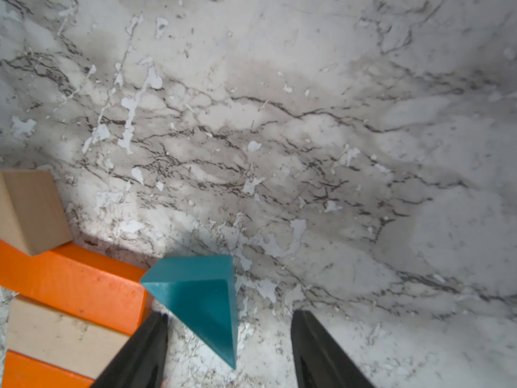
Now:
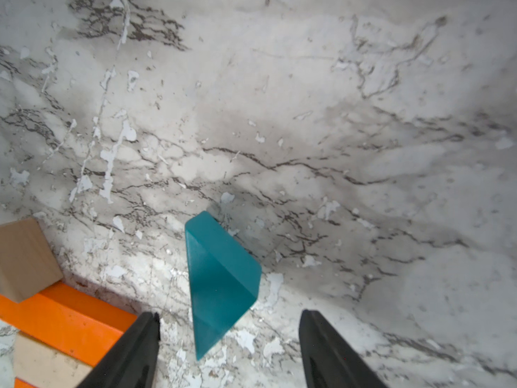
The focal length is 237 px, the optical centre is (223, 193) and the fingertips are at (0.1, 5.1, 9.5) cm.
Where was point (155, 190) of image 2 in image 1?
[179, 139]
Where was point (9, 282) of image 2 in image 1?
[23, 233]
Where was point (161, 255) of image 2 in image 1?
[183, 207]
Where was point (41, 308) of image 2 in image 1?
[47, 265]
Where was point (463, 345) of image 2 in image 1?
[463, 277]
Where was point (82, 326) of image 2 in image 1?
[96, 283]
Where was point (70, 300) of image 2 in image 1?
[81, 257]
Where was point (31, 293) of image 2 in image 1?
[43, 248]
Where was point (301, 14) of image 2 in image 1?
out of view
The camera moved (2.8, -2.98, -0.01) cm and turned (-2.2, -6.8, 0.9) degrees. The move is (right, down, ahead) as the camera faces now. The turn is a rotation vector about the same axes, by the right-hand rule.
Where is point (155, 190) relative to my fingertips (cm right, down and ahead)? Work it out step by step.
Match in image 1: (179, 139)
Lens distortion: small
Without the rotation = (179, 139) rotated by (2.2, 6.8, -0.9) degrees = (206, 131)
Disparity in y = 131 - 190 = -59 px
Pixels from centre = 131 - 193 = -62 px
Depth = (focal length * move down - pixels from centre * move ahead) / disparity = (237 * (-2.98) - (-62) * (-0.01)) / (-59) = (-706.26 - 0.62) / (-59) = -706.88 / (-59) = 12.0 cm
Right of the camera = (x - centre x) * depth / focal length = (155 - 223) * 12.0 / 237 = -3.4 cm
Down from the camera = (y - centre y) * depth / focal length = (190 - 193) * 12.0 / 237 = -0.2 cm
Offset = (right, down, depth) - fingertips = (-3.4, -0.2, 12.0) - (0.1, 5.1, 9.5) = (-3.5, -5.3, 2.5) cm
Between the fingers? no
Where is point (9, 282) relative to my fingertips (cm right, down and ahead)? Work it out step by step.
Match in image 1: (23, 233)
Lens distortion: small
Without the rotation = (23, 233) rotated by (2.2, 6.8, -0.9) degrees = (68, 223)
Disparity in x = 68 - 9 = 59 px
Pixels from centre = 68 - 223 = -155 px
Depth = (focal length * move right - pixels from centre * move ahead) / disparity = (237 * 2.8 - (-155) * (-0.01)) / 59 = (663.6 - 1.55) / 59 = 662.05 / 59 = 11.2 cm
Right of the camera ~ -10.2 cm
Down from the camera ~ 3.9 cm
Offset = (right, down, depth) - fingertips = (-10.2, 3.9, 11.2) - (0.1, 5.1, 9.5) = (-10.3, -1.2, 1.7) cm
Between the fingers? no
